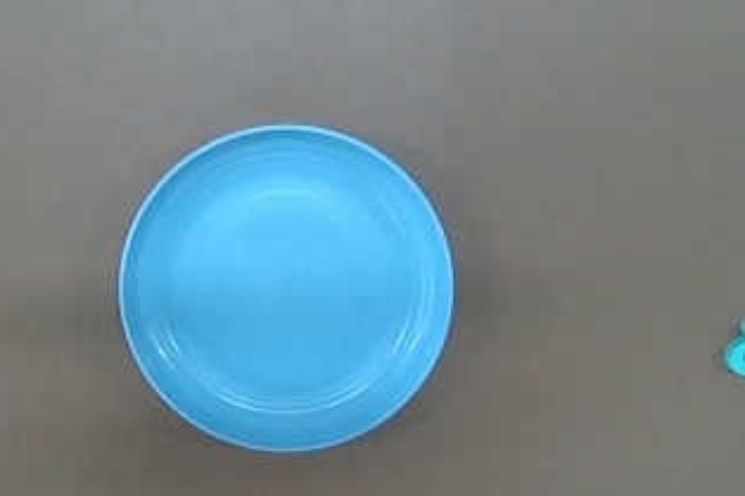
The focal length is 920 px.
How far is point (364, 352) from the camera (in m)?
0.562
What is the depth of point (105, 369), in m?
0.577
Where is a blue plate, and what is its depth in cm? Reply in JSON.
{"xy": [285, 271], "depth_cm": 55.5}
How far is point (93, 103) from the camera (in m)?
0.545
